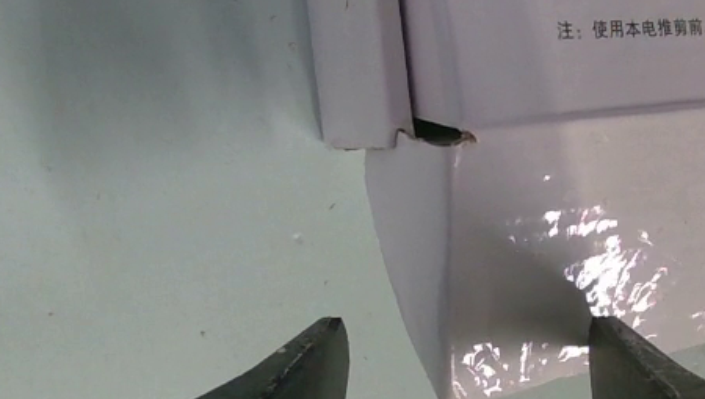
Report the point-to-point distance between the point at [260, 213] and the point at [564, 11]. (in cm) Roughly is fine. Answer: around 11cm
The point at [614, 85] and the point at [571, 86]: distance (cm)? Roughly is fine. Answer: around 1cm
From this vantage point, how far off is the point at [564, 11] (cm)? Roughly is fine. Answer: around 12cm
